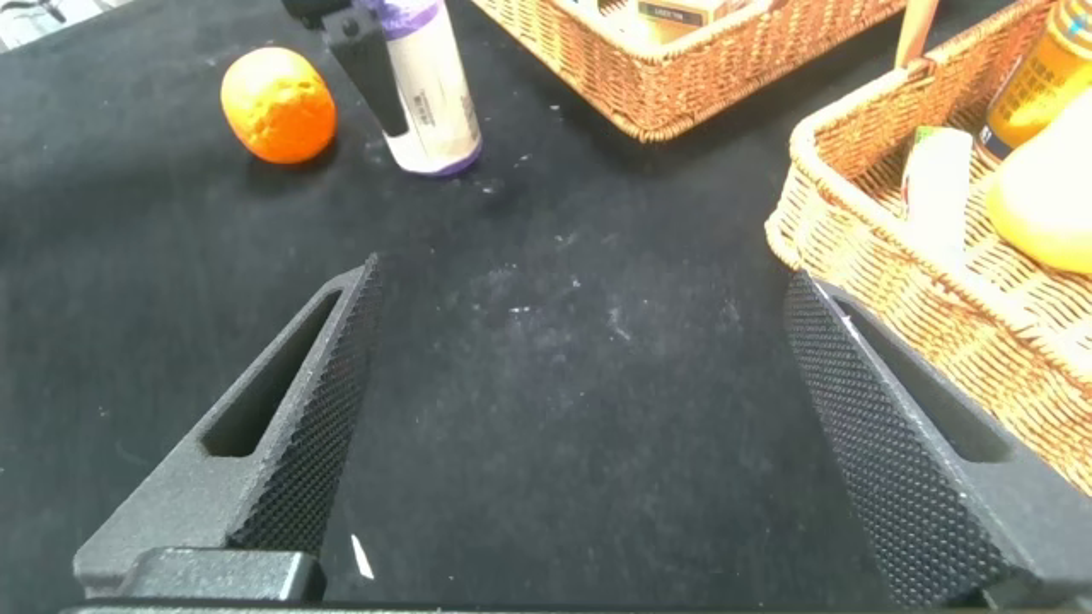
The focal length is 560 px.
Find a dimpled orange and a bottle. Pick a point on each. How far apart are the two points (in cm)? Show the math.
Dimpled orange: at (275, 94), depth ≈ 36.6 cm
Bottle: at (1048, 82), depth ≈ 27.8 cm
Gap across the image ≈ 43.5 cm
Depth gap = 36.6 - 27.8 = 8.8 cm
Total distance = √(gap across the image² + depth gap²) = √(43.5² + 8.8²) = 44.4 cm
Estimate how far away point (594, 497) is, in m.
0.254
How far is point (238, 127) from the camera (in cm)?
37.8
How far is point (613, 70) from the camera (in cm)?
36.2
